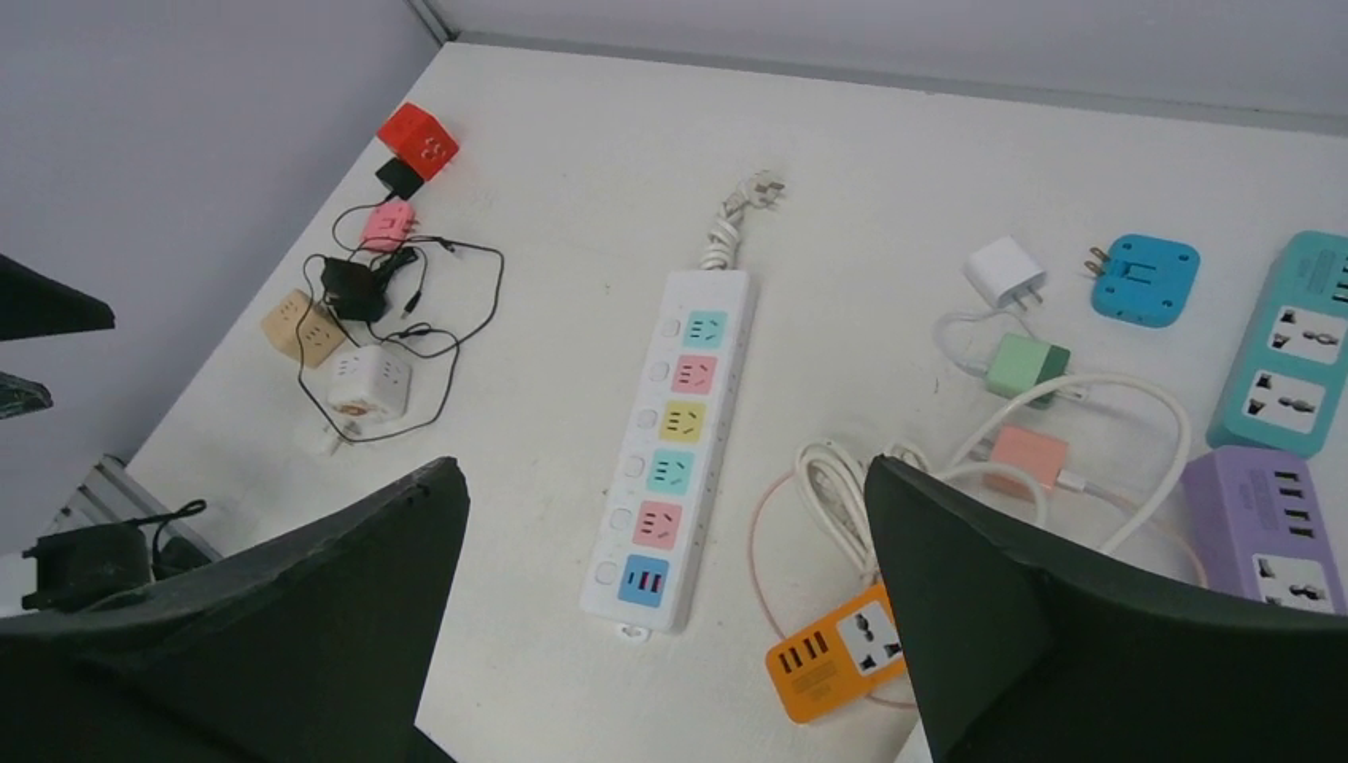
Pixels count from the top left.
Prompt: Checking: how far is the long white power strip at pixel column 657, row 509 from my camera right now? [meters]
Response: About 0.518 m.

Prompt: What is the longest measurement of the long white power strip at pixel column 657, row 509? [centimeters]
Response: About 30.0 cm.

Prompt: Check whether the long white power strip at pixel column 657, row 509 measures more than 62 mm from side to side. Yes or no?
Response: Yes.

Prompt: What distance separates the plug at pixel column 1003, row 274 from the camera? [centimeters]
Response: About 51.0 cm.

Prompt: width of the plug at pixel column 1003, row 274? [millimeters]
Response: About 50 mm.

